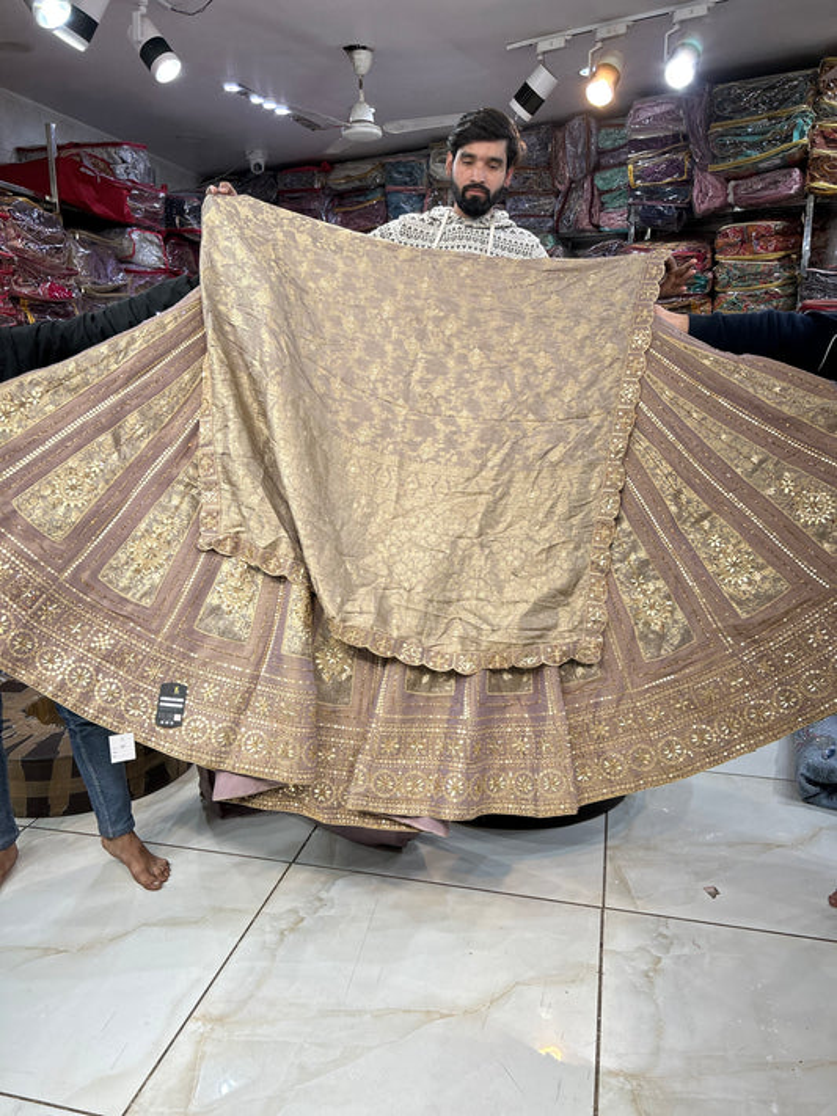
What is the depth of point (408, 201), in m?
5.05
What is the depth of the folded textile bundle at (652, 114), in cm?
410.5
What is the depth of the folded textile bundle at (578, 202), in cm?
452.3
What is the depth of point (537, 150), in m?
4.66
